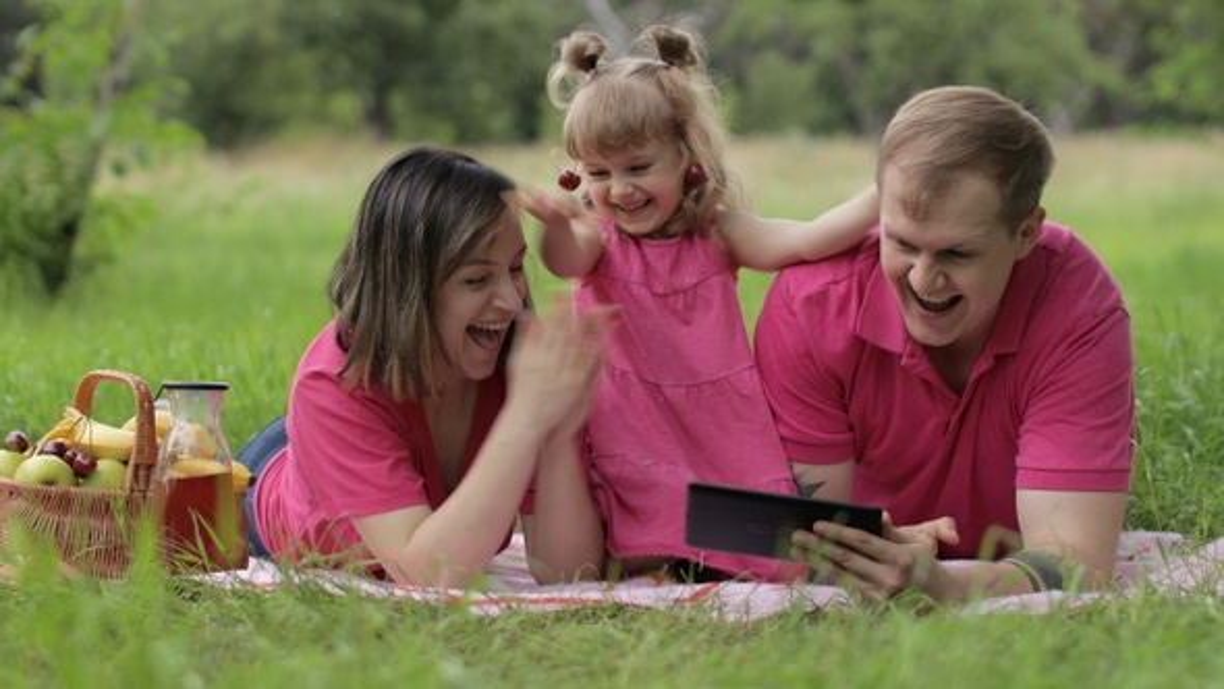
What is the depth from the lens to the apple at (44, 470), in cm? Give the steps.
Edges: (13, 477), (76, 480)
Real size across the view ≈ 15.3 cm
Size in the image = √((76 - 13)² + (480 - 477)²) = 63 px
Focal length ≈ 1700 px
Depth = focal length × real size / size in the image = 1700 × 15.3 / 63 = 412.9 cm
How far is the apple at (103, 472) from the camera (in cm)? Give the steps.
Edges: (81, 478), (126, 478)
Real size across the view ≈ 10.9 cm
Size in the image = 126 - 81 = 45 px
Depth = focal length × real size / size in the image = 1700 × 10.9 / 45 = 411.8 cm
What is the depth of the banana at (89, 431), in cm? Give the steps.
Edges: (57, 423), (133, 451)
Real size across the view ≈ 20.1 cm
Size in the image = √((133 - 57)² + (451 - 423)²) = 81 px
Depth = focal length × real size / size in the image = 1700 × 20.1 / 81 = 421.9 cm
